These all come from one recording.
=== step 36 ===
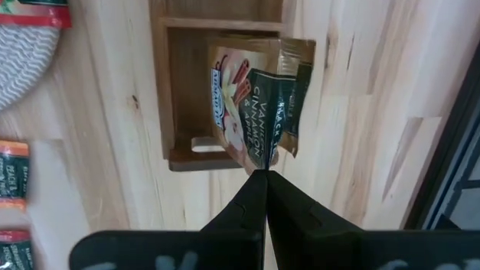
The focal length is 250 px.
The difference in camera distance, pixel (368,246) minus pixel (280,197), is -1.7in.
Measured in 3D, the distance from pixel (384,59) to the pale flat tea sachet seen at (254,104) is 6.6in.
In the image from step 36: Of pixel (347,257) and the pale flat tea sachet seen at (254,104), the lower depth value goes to pixel (347,257).
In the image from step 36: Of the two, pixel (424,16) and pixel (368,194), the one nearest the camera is pixel (424,16).
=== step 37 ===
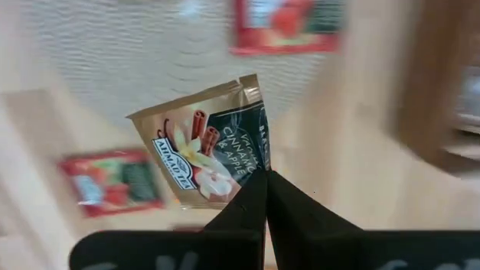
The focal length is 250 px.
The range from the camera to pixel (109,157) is 8.2in.
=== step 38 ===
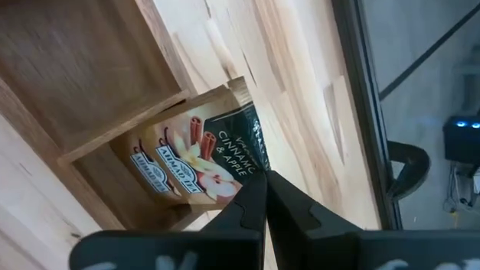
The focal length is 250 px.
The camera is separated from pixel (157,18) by 5.0in.
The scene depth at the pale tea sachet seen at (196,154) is 5.1in.
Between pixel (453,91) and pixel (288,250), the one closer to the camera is pixel (288,250).
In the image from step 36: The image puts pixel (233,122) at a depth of 5.1in.
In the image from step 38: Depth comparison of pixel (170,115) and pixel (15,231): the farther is pixel (15,231).
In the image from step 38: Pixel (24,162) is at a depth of 5.6in.
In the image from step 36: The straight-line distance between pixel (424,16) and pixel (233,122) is 7.7in.
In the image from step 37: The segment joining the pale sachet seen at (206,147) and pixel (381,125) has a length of 6.5in.
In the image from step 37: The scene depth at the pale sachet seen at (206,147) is 4.8in.
